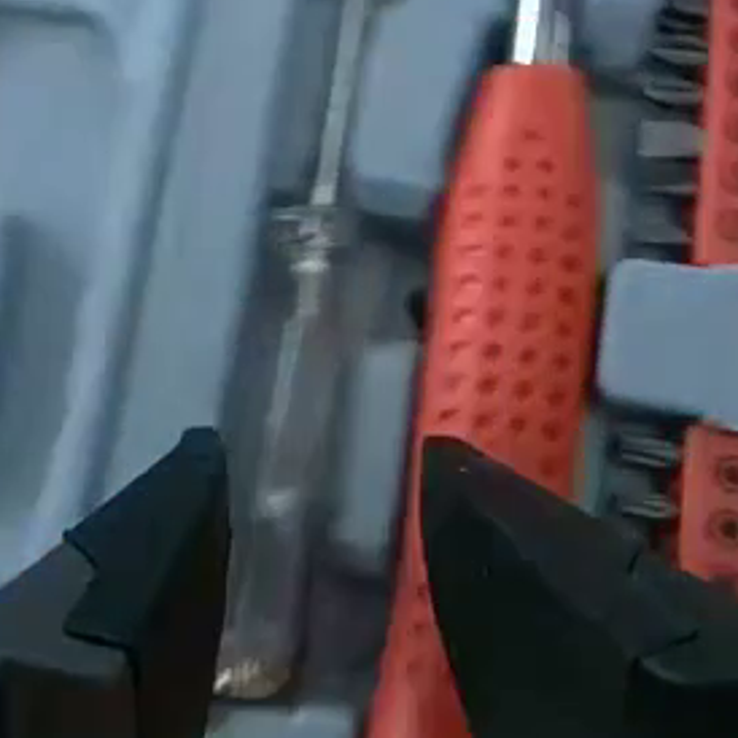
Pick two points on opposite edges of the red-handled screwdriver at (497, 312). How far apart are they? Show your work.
Real size ≈ 2.3 cm
Edges: (432, 303), (589, 325)
Size in pixels = √((589 - 432)² + (325 - 303)²) = 159 px
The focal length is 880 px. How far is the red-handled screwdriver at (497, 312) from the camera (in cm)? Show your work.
Distance from the camera = focal length × real size / size in pixels = 880 × 2.3 / 159 = 12.7 cm
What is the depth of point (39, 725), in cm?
4.1
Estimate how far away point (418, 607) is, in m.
0.118
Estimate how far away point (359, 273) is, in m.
0.136
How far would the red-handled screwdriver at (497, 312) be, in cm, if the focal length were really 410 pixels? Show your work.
Distance from the camera = focal length × real size / size in pixels = 410 × 2.3 / 159 = 5.9 cm
